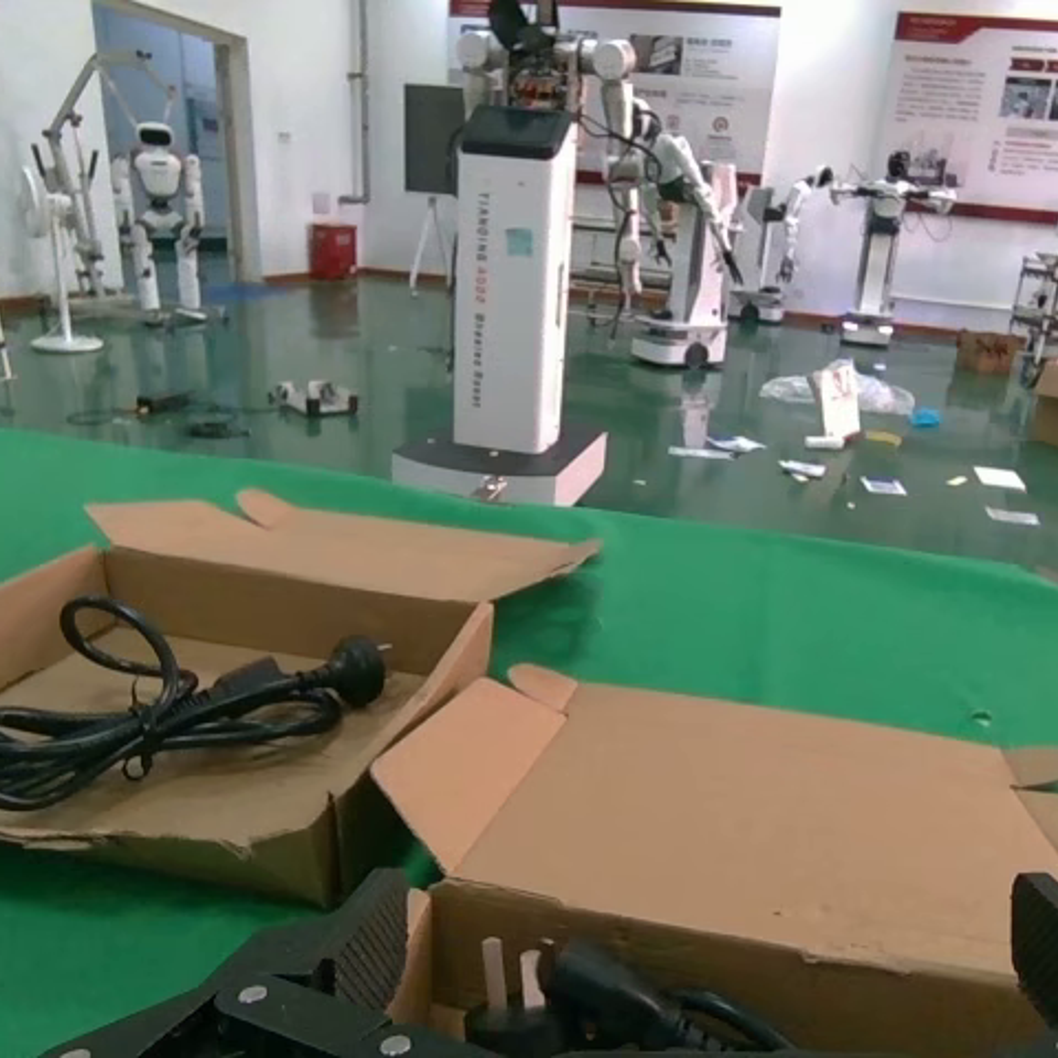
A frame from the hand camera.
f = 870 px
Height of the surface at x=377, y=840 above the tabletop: 0.7in
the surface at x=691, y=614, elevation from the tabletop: 0.0in
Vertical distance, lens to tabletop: 10.8in
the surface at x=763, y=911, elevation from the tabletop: 1.7in
